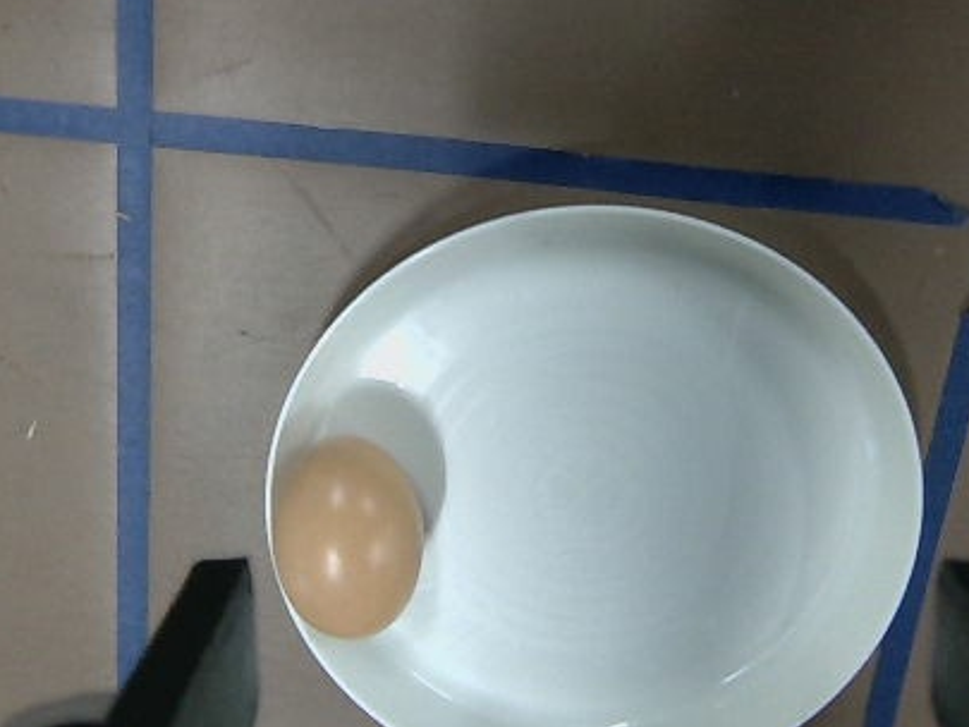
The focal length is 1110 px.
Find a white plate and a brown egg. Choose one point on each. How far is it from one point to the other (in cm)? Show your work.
White plate: pixel (649, 431), depth ~ 31.6 cm
Brown egg: pixel (345, 503), depth ~ 29.4 cm
Gap across the image ~ 8.5 cm
Depth gap = 31.6 - 29.4 = 2.2 cm
Straight-line distance = sqrt(gap across the image**2 + depth gap**2) = sqrt(8.5**2 + 2.2**2) = 8.8 cm
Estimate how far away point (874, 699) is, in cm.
34.5
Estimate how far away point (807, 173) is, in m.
0.298
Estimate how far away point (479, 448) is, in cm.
32.0
